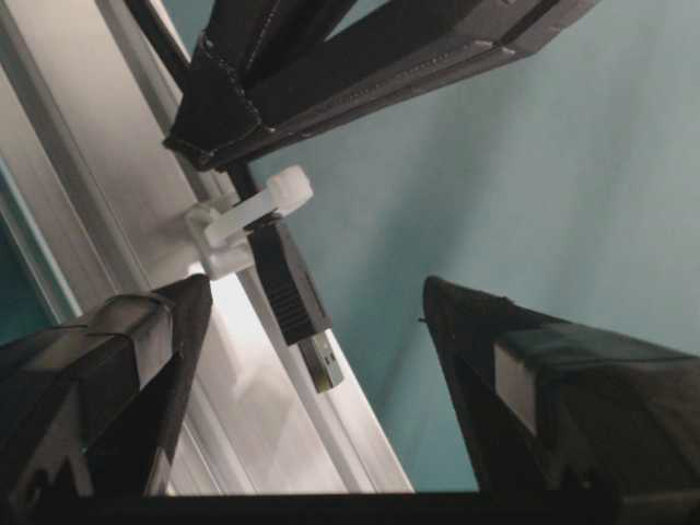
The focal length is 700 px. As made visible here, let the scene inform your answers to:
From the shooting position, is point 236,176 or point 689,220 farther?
point 689,220

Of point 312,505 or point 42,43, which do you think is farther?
point 42,43

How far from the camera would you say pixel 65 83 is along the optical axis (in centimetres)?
17.1

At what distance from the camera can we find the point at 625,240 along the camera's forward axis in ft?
0.998

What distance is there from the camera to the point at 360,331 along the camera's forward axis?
8.93 inches

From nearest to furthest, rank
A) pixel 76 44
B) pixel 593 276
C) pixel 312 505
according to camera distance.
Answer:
pixel 312 505 < pixel 76 44 < pixel 593 276

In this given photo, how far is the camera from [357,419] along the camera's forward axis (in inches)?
7.40

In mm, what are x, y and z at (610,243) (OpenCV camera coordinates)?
(118, -6, 299)

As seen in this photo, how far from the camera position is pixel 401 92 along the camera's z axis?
0.405 feet

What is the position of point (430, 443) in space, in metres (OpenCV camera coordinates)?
(0.031, 0.061, 0.228)

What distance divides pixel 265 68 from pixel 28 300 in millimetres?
95

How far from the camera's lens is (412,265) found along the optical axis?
0.244 m

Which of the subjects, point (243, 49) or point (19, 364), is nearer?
point (19, 364)

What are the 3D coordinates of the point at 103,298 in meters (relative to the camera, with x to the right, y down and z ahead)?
(-0.055, 0.009, 0.163)

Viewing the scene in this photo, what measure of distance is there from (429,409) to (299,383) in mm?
66

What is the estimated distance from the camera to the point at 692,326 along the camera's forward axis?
12.31 inches

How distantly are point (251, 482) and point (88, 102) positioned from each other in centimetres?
10.2

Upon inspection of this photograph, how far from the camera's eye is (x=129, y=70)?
0.181 metres

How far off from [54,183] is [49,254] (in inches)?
0.68

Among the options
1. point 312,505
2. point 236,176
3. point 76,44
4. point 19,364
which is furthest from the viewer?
point 76,44

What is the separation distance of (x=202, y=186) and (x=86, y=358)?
92mm

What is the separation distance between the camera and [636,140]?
32.7 centimetres

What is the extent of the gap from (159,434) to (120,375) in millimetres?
29
